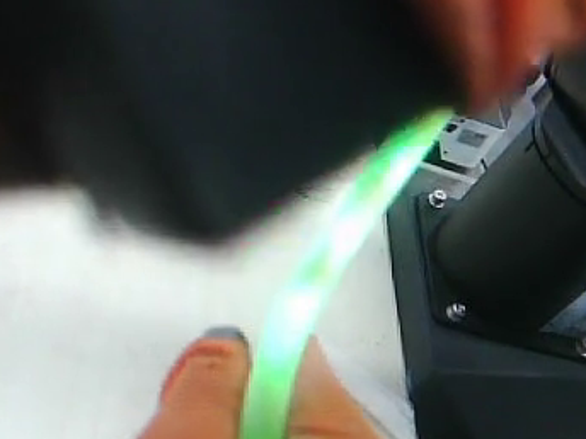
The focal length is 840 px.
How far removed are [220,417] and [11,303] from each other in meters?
0.243

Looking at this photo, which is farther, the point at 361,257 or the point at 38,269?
the point at 361,257

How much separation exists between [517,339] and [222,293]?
5.12 inches

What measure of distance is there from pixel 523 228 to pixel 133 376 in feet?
0.538

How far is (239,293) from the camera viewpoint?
0.359m

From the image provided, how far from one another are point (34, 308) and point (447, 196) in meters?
0.196

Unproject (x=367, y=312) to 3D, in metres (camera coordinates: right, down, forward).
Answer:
(0.033, 0.041, 0.382)

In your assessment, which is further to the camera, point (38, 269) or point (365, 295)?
point (365, 295)

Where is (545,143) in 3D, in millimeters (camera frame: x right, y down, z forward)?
(97, -29, 327)

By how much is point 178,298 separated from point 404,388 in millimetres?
105

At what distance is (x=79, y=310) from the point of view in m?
0.323

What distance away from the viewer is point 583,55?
1.049ft

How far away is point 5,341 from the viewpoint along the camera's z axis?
30.4 cm

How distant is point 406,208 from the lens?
1.331ft

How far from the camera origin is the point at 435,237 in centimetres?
38.9

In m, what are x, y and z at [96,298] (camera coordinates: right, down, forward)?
(-0.077, 0.031, 0.329)

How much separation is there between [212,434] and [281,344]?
0.89 inches

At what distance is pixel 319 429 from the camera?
0.089 m

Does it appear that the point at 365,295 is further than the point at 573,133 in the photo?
Yes

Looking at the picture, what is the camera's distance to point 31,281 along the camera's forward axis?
1.054 ft

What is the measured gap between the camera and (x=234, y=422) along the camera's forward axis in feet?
0.295
